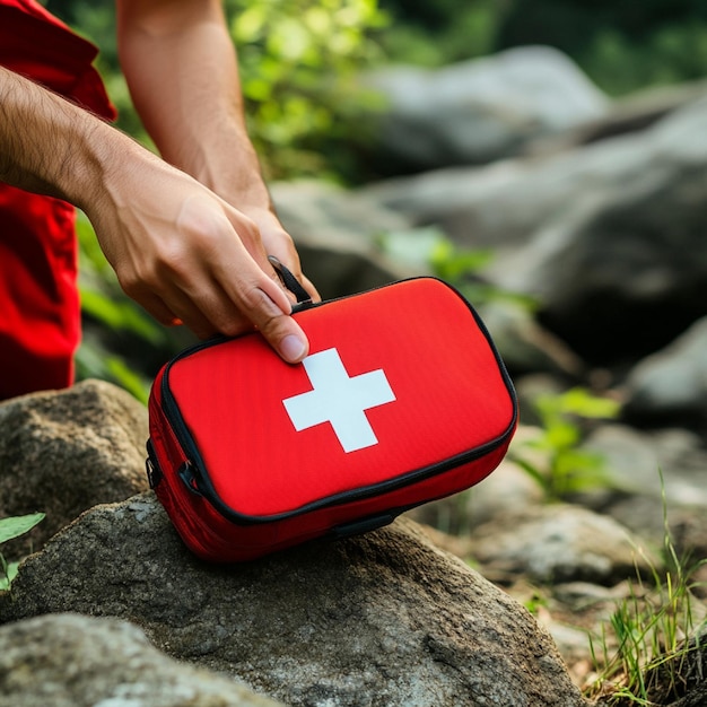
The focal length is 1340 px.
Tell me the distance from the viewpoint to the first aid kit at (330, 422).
roughly 895 mm
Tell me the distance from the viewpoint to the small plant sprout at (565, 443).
roughly 1631 mm
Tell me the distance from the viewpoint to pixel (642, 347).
roughly 2339 mm
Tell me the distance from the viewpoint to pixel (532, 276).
roughly 2330 mm
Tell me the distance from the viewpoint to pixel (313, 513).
roughly 871 mm
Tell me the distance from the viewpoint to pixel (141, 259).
roughly 892 mm
